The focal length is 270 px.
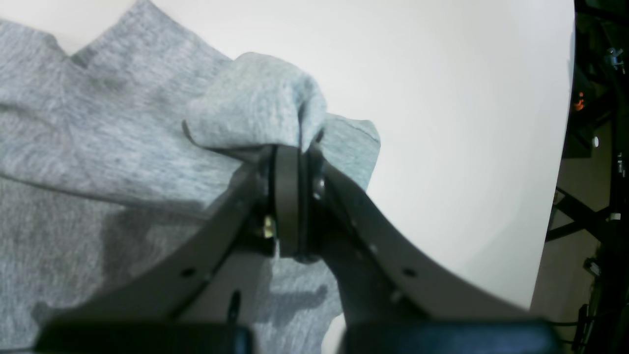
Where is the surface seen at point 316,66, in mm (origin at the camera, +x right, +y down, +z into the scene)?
(0, -77, 187)

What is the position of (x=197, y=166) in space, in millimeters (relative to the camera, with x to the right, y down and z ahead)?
(-61, -5, 139)

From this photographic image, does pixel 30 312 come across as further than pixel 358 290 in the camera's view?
Yes

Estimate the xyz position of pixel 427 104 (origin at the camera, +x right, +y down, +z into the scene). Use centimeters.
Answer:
(9.6, -6.2, 23.2)

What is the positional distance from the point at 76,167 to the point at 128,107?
3.6cm

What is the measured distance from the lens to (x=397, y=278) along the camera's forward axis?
2.16 inches

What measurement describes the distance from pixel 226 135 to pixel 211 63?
0.058m

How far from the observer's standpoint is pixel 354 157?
0.183 meters

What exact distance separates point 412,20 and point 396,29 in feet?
0.065

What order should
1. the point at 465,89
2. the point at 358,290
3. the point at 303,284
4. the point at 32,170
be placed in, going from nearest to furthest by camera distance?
the point at 358,290 < the point at 32,170 < the point at 303,284 < the point at 465,89

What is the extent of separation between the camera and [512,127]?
0.284m

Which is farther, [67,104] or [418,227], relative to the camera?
[418,227]

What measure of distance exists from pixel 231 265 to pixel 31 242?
12.7cm

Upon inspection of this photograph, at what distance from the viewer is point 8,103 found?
11.6 cm

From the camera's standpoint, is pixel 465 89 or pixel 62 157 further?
pixel 465 89

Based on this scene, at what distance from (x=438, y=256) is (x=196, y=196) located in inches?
8.29

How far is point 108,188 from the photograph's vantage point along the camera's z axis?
0.125 m

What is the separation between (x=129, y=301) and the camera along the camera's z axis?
4.9 cm

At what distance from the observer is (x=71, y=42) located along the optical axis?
13.1cm

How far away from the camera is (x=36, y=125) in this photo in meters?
0.117

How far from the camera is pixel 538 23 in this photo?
0.298 metres

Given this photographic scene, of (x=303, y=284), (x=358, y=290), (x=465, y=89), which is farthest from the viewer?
(x=465, y=89)

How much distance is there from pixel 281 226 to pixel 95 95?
0.114 metres
